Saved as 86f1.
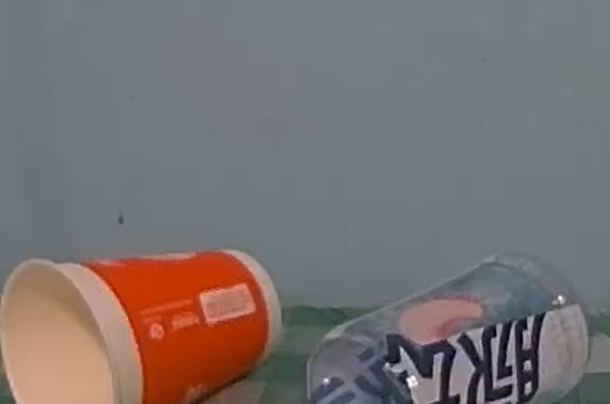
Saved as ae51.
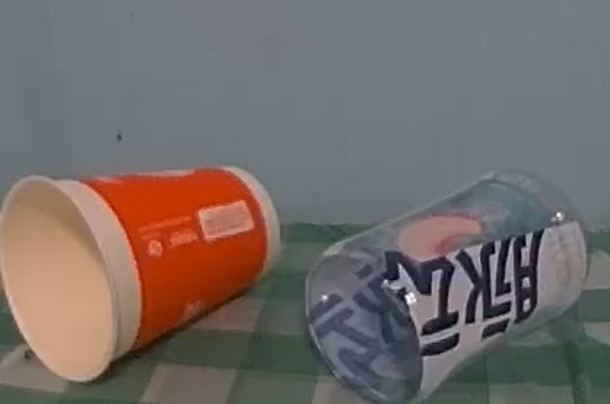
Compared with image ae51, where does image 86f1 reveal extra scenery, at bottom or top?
Top
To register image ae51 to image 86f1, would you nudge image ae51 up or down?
Down
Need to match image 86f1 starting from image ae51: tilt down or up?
Up
